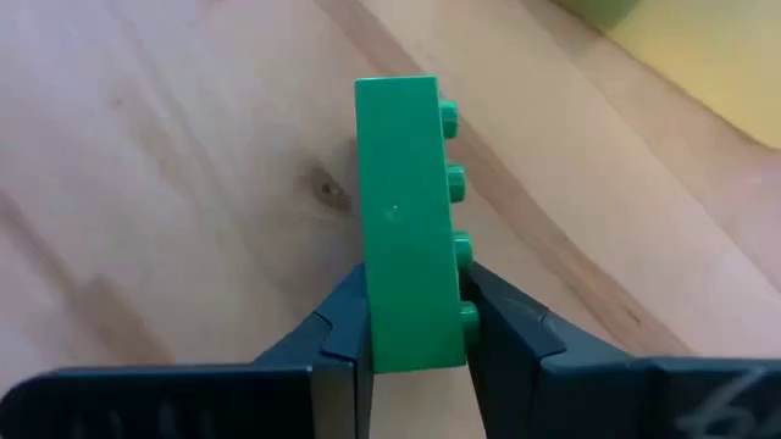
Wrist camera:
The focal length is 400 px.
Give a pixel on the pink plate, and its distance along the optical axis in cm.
No pink plate in view.
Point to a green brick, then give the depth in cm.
(406,209), 9 cm
